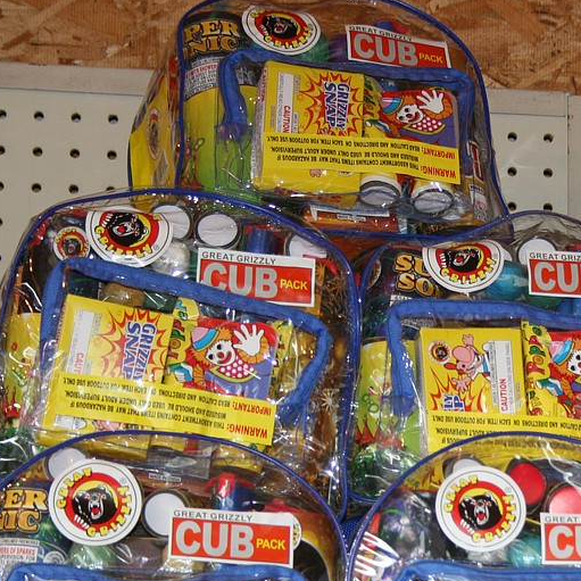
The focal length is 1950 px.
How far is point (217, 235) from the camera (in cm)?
176.0
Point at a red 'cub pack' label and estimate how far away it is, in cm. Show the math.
Location: (232, 536)
Edges: (169, 533), (293, 540)
Size in the image = √((293 − 169)² + (540 − 533)²) = 124 px
Real size ≈ 10.0 cm
Distance = focal length × real size / size in the image = 1950 × 10.0 / 124 = 157.3 cm
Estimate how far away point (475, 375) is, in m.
1.71
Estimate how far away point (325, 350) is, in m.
1.73
